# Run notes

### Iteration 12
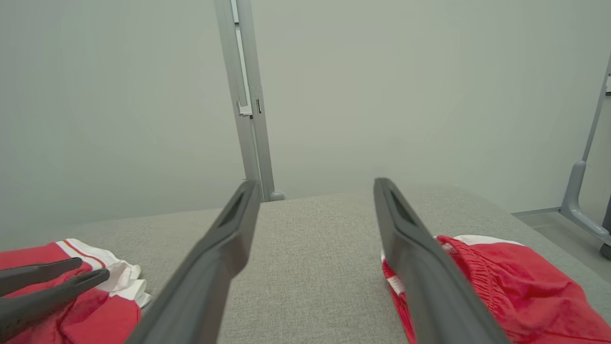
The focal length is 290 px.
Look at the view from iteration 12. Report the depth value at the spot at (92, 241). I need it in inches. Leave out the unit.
16.7

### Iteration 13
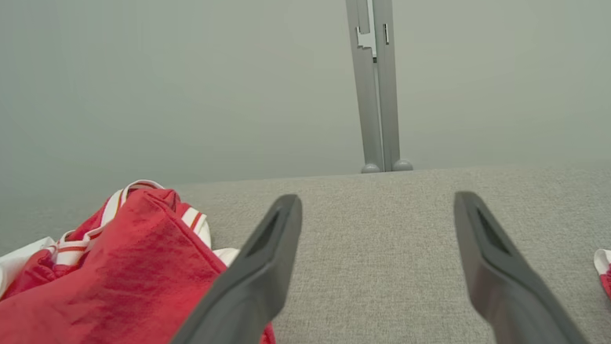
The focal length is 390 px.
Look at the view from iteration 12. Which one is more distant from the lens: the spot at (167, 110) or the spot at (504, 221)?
spot at (167, 110)
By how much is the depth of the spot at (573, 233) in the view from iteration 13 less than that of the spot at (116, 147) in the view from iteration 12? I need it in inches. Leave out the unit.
17.2
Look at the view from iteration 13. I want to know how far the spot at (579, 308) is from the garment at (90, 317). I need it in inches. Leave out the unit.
11.7
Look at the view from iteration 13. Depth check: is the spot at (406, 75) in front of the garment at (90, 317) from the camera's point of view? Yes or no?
no
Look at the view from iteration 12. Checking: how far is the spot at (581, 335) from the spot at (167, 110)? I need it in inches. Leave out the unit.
31.4
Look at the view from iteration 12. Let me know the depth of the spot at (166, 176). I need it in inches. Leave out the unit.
30.5
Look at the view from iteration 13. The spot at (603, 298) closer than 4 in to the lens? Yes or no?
no
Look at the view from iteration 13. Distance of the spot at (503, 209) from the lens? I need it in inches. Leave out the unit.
13.5
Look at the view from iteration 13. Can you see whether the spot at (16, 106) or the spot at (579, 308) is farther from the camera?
spot at (16, 106)
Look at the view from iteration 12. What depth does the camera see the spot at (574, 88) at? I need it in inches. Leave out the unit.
31.1
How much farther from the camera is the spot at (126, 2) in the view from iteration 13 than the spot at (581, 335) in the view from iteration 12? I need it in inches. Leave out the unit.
20.8
